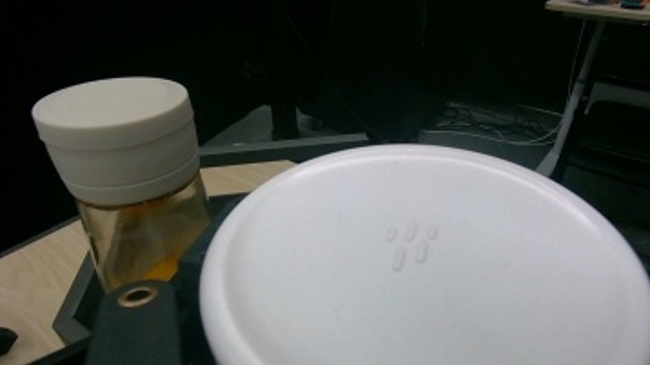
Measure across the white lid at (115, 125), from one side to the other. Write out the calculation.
Real span ≈ 5.2 cm
Opposite edges: (105, 80), (132, 202)
Apparent span = sqrt((132 - 105)^2 + (202 - 80)^2) = 125 px
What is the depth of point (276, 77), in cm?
162.8
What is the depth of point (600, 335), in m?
0.06
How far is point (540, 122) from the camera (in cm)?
236.4
